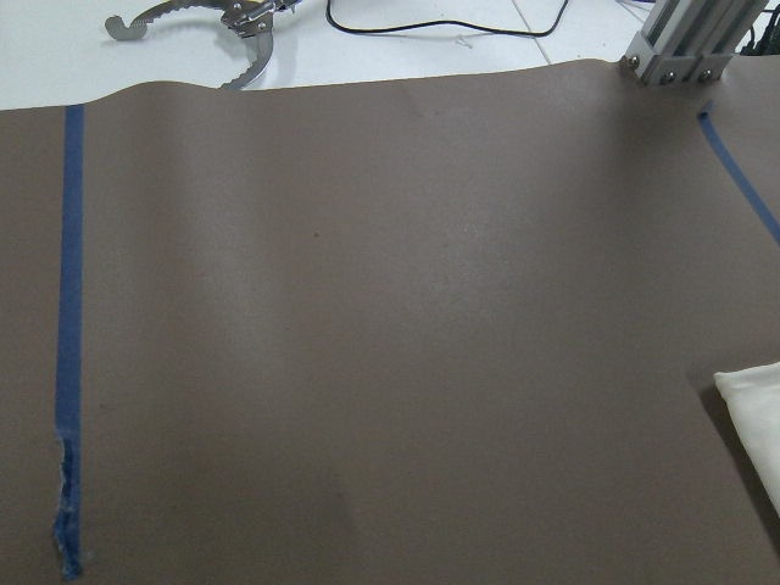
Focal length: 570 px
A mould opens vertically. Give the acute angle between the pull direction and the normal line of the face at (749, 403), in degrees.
3
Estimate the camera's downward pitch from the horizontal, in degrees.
58
